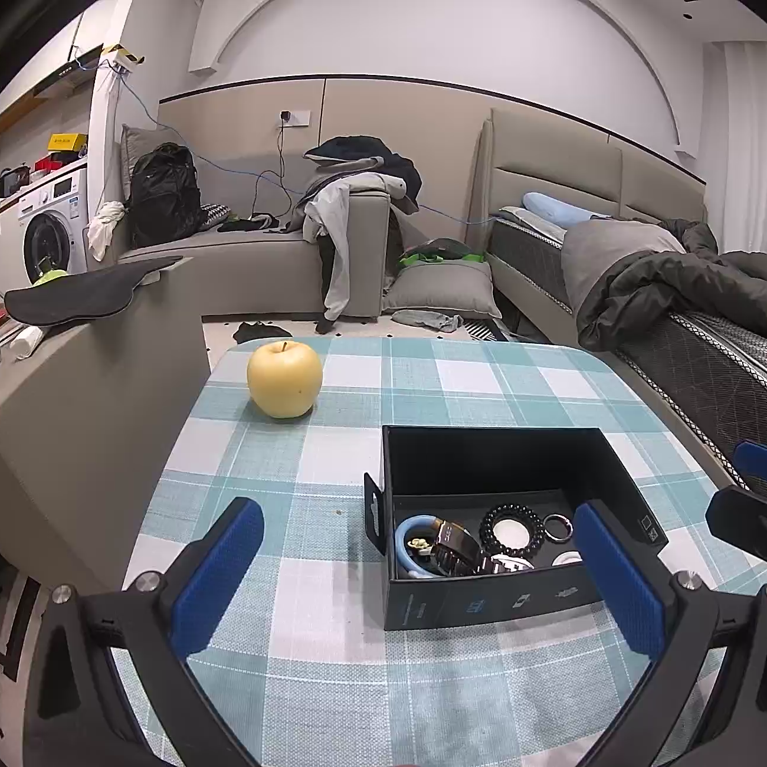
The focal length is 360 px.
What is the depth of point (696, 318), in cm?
59.5
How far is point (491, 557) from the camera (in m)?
0.230
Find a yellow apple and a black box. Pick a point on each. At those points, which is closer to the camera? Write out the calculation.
Yellow apple: pixel (284, 371), depth ≈ 30.9 cm
Black box: pixel (447, 472), depth ≈ 27.5 cm
Comparison: 27.5 < 30.9
Answer: black box
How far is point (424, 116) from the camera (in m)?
1.476
